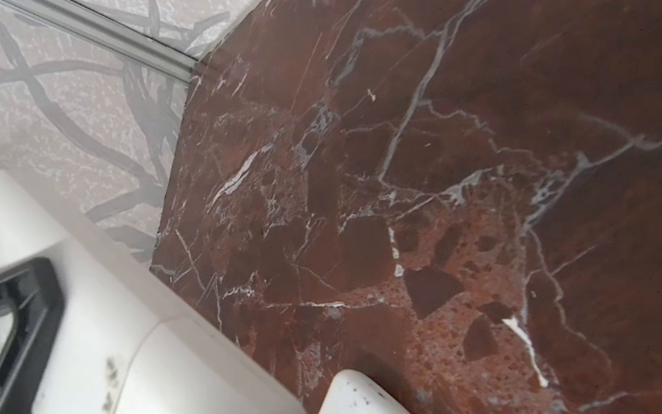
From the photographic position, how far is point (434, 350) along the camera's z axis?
0.700ft

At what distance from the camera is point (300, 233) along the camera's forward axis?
0.317 m

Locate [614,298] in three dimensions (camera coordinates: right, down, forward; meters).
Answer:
(0.090, 0.030, 0.172)

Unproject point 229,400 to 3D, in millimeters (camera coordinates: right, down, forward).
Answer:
(-18, 33, 75)

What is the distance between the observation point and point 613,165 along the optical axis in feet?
0.613

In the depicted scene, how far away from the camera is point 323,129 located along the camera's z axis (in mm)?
332

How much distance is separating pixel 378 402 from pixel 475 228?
0.280 ft

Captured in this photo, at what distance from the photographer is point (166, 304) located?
0.091 metres

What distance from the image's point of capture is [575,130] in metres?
0.200

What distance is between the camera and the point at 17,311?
94 mm

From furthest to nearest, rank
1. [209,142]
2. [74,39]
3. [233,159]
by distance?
[74,39], [209,142], [233,159]

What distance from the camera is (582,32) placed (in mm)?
212

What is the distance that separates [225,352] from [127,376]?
22 millimetres

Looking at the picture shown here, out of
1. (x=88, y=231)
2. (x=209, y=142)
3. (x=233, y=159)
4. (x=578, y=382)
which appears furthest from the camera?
(x=209, y=142)

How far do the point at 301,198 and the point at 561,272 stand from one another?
0.179 metres

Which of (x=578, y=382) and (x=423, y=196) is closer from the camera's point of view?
(x=578, y=382)

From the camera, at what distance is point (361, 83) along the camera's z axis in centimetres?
31.3

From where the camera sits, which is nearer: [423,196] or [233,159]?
[423,196]

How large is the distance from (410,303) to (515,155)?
7.5 cm

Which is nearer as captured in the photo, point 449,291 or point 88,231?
point 88,231

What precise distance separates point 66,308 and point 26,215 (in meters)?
0.034

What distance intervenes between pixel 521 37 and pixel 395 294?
121 mm

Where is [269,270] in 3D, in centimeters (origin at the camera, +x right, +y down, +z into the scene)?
(-4.9, 4.6, 33.6)
